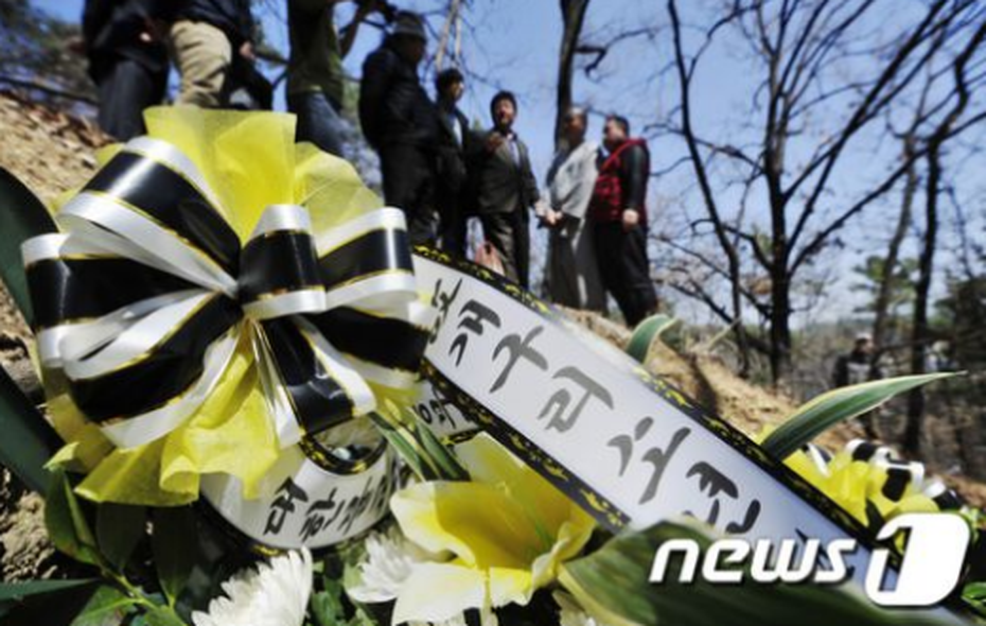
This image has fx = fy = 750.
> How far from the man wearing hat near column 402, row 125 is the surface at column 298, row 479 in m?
about 4.229 m
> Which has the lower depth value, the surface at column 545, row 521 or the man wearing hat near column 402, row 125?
the surface at column 545, row 521
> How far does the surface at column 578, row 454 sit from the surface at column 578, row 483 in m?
about 0.026 m
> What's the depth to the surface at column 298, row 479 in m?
about 0.826 m
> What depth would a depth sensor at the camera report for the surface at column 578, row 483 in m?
about 0.644 m
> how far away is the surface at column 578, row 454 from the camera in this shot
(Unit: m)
about 0.657 m
